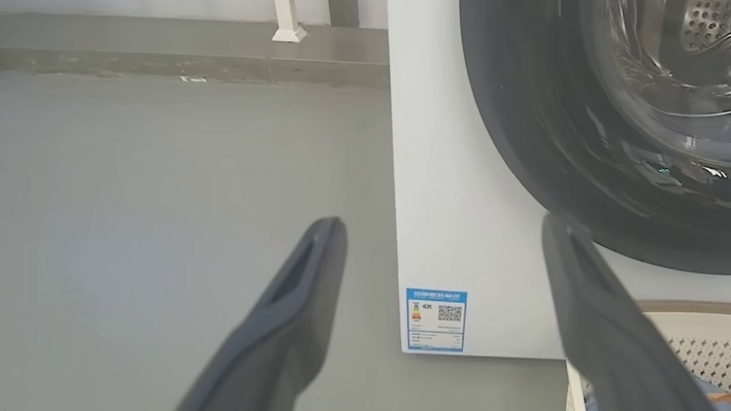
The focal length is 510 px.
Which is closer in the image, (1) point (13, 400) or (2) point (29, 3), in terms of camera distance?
(1) point (13, 400)

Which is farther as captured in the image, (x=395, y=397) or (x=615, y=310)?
(x=395, y=397)

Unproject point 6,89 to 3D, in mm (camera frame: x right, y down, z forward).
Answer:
(-747, -248, 1171)

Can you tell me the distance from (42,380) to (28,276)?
17.9cm

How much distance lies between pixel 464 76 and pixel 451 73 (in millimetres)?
11

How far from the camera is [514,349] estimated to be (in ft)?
1.90

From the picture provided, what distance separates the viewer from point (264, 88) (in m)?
1.14

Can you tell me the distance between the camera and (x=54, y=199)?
34.66 inches

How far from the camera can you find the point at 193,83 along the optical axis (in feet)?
3.83

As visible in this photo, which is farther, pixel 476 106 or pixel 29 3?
pixel 29 3

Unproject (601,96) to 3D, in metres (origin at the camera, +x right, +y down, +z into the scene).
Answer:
(0.179, -0.082, 0.364)

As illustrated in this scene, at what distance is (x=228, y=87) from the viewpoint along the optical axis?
3.770 feet

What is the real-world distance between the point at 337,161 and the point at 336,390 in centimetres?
41.8

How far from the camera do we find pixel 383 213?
80.0cm

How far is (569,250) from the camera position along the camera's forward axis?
9.0 centimetres

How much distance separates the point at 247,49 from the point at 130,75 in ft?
0.88

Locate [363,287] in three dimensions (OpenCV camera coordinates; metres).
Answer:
(-0.001, 0.108, 0.707)

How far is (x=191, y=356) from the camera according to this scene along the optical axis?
65.2cm

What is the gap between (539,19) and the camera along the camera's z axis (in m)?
0.32

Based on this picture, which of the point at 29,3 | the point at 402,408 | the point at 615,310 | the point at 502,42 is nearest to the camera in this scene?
the point at 615,310

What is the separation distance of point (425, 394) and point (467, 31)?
16.39 inches

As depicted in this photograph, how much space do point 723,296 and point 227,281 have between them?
59.6 centimetres

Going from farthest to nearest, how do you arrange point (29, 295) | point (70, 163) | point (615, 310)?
point (70, 163), point (29, 295), point (615, 310)
